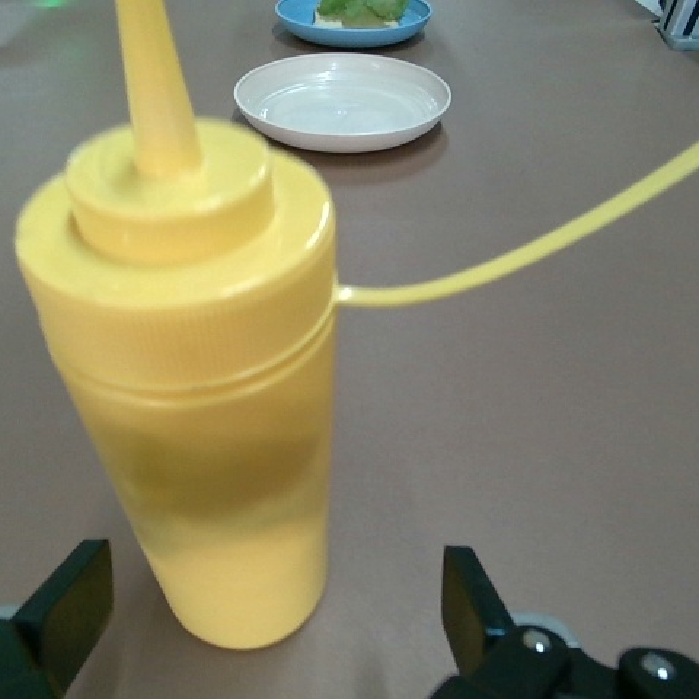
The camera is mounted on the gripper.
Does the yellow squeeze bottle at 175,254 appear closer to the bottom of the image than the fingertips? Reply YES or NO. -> NO
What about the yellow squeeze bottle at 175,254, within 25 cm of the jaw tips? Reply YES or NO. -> YES
